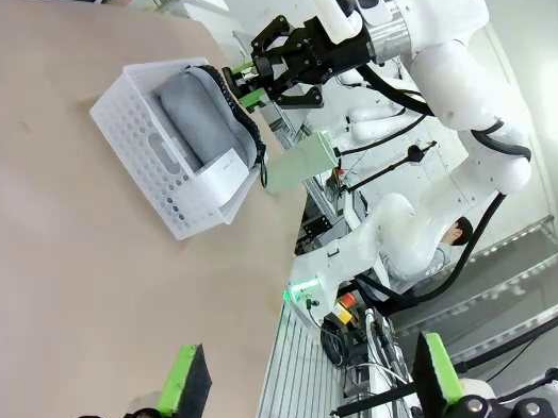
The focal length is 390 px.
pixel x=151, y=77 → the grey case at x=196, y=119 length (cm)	11.1
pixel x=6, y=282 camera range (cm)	23.3
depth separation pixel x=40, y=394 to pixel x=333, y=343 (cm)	89.2
